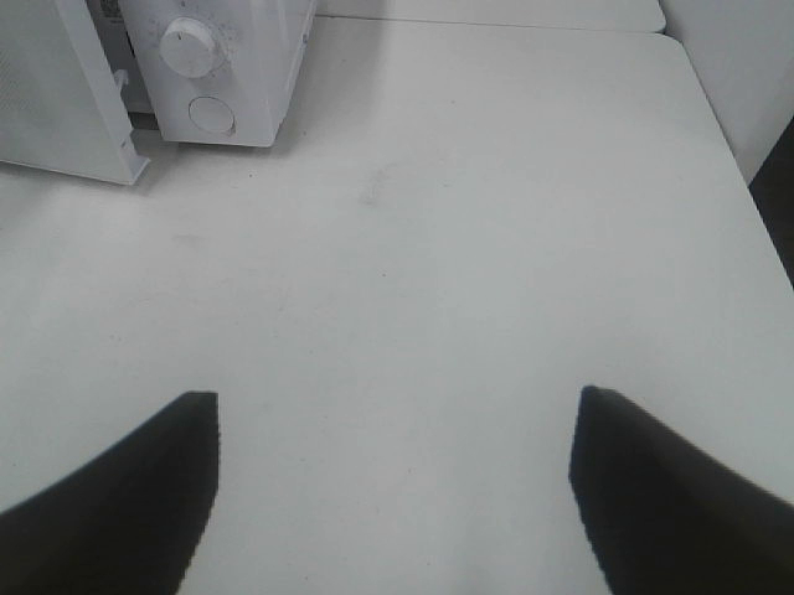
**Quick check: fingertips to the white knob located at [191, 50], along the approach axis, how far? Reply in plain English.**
The forward offset of the white knob located at [191, 50] from the gripper's fingertips along the approach axis is 14.2 inches.

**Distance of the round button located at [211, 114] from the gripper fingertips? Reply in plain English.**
From the end effector fingertips to the round button located at [211, 114] it is 17.0 inches.

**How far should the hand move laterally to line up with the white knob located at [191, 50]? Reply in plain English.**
The lateral shift required before the jaws line up with the white knob located at [191, 50] is 5.3 inches left.

